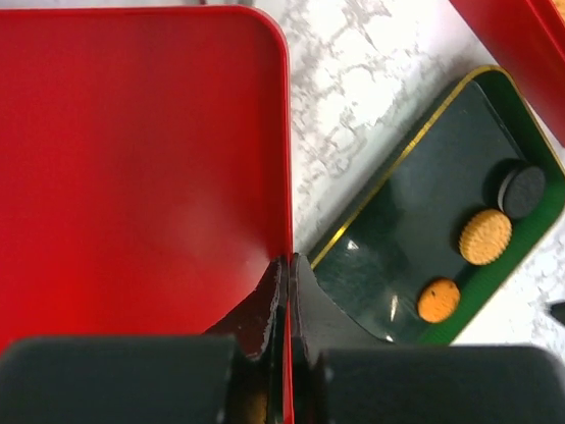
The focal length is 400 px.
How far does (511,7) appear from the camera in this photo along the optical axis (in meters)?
0.218

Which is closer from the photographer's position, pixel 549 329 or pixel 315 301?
pixel 315 301

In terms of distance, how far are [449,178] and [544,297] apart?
231 millimetres

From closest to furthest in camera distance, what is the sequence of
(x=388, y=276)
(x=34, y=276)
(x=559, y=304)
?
(x=34, y=276) → (x=559, y=304) → (x=388, y=276)

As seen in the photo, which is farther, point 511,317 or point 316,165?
point 511,317

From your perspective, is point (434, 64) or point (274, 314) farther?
point (434, 64)

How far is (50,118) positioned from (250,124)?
0.063 metres

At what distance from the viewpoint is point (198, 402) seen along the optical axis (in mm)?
31

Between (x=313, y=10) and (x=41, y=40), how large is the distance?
0.149 metres

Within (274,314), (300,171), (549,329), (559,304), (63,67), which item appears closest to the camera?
(274,314)

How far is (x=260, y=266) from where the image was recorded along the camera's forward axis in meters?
0.147

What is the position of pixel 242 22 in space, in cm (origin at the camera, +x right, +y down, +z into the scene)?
(-1.2, -5.5, 11.5)

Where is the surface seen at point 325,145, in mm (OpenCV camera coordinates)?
(28, -43, 257)

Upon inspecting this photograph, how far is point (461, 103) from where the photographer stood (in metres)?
0.280

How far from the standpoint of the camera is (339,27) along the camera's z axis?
23.1cm

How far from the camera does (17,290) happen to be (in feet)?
0.495

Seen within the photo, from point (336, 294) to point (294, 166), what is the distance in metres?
0.111

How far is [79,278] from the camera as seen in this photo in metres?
0.150

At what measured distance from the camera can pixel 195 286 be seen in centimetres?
15.2

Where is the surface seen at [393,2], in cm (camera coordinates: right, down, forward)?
(6.6, -12.6, 23.6)

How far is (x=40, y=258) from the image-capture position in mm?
146

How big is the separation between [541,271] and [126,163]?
0.426 m

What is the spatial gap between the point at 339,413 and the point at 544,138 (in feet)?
1.091
